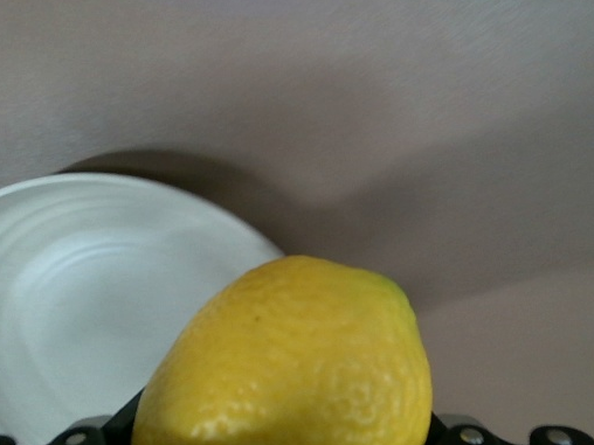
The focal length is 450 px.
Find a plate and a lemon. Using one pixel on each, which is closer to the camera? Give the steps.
Plate: at (70, 278), depth ≈ 19.8 cm
Lemon: at (295, 383), depth ≈ 9.3 cm
Depths: 9.3 < 19.8
Closer to the camera: lemon
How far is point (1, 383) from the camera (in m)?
0.209
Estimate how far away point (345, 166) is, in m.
0.184
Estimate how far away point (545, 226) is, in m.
0.186
